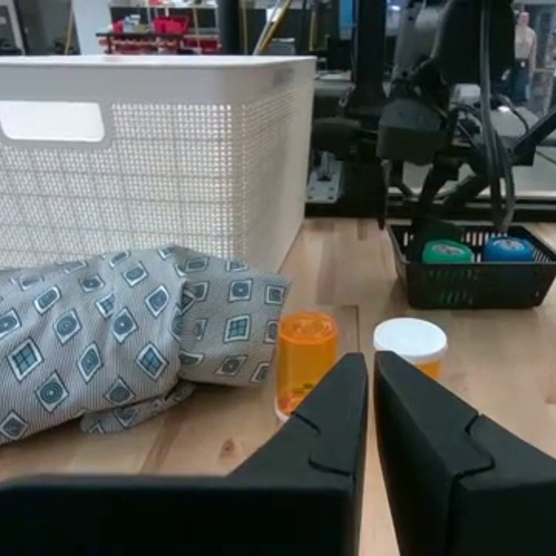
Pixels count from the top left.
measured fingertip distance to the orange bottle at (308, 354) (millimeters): 205
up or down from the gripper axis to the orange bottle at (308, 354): down
